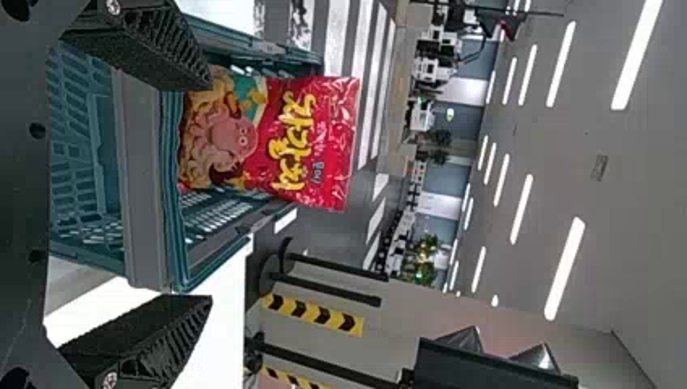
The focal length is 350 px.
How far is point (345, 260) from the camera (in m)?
5.55
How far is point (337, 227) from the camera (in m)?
4.67
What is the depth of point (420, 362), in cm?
169.6
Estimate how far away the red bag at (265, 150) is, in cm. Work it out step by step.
Real size: about 14.1 cm
Edges: (261, 189), (273, 79)
Size in pixels = sqrt((273 - 261)^2 + (189 - 79)^2) = 111 px
Depth = focal length * real size / size in pixels = 350 * 14.1 / 111 = 44.5 cm
